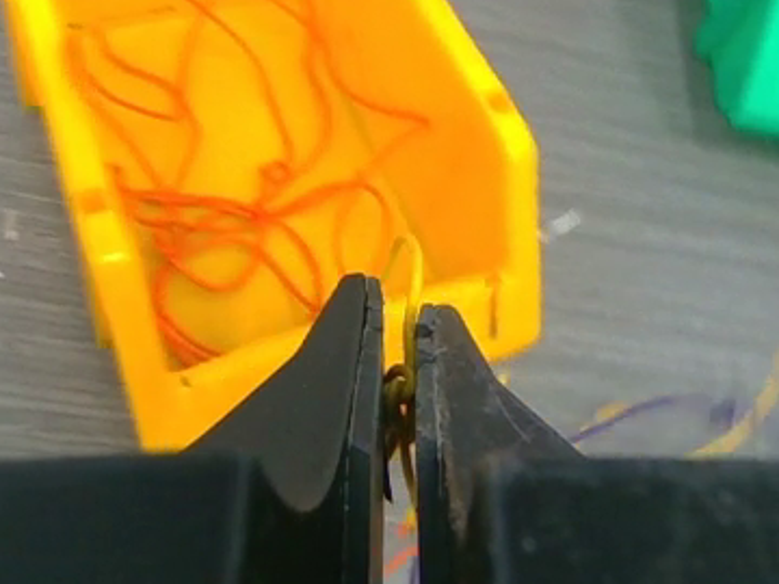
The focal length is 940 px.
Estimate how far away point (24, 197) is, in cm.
30.0
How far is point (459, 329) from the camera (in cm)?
12.8
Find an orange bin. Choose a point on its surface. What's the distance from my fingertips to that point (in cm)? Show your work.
Where the fingertips would meet: pixel (404, 327), depth ≈ 14.9 cm
Orange bin: pixel (286, 128), depth ≈ 33.4 cm
Forward = object depth − fingertip depth = 33.4 − 14.9 = 18.5 cm
Right of the fingertips ≈ -4.6 cm
Down from the fingertips ≈ -4.8 cm
Straight-line distance = √(forward² + right² + down²) = √(18.5² + (-4.6)² + (-4.8)²) = 19.7 cm
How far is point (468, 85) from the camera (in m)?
0.265
